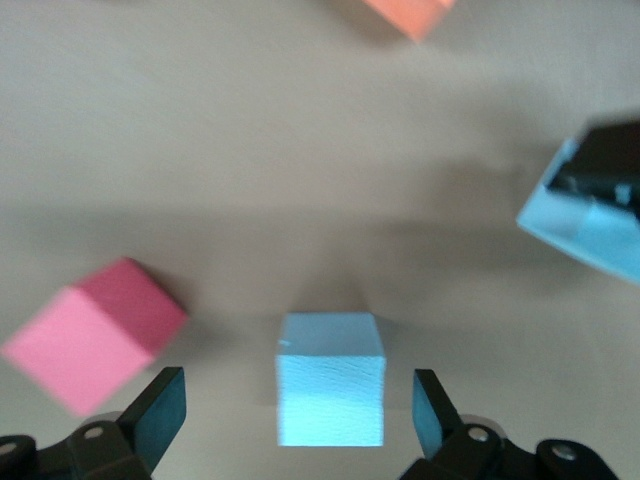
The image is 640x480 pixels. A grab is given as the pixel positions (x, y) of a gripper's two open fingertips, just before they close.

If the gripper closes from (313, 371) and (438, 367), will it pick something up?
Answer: No

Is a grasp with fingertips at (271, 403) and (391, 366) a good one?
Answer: Yes

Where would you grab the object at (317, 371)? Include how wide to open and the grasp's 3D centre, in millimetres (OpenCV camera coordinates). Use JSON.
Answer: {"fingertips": [[267, 372], [392, 371]], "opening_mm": 77, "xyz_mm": [4, 79, 240]}

